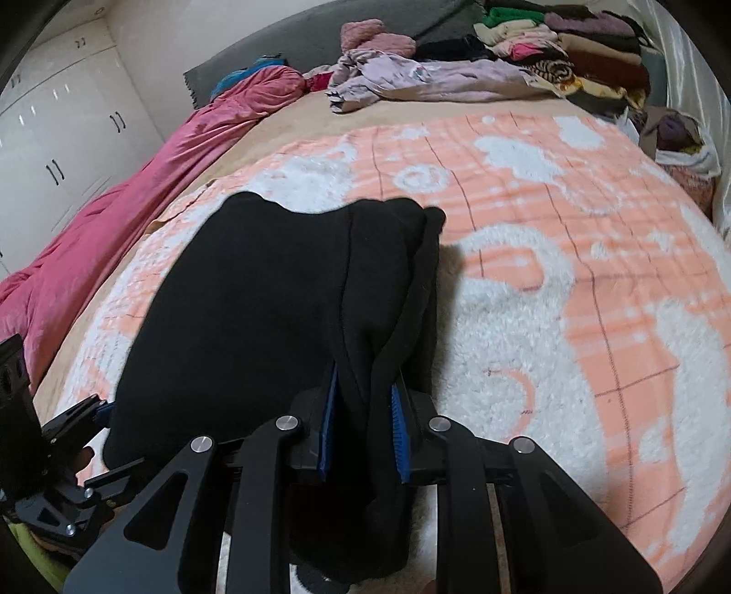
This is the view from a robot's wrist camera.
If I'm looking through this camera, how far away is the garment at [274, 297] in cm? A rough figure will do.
14 centimeters
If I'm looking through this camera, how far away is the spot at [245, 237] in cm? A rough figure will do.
17 centimeters
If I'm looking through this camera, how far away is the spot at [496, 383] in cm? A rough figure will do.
13 centimeters
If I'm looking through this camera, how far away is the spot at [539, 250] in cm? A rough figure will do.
17 centimeters
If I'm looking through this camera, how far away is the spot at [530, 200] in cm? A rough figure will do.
21 centimeters
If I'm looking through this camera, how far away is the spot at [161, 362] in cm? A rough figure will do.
12 centimeters
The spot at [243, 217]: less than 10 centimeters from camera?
No
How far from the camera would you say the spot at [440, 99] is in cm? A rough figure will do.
49 centimeters
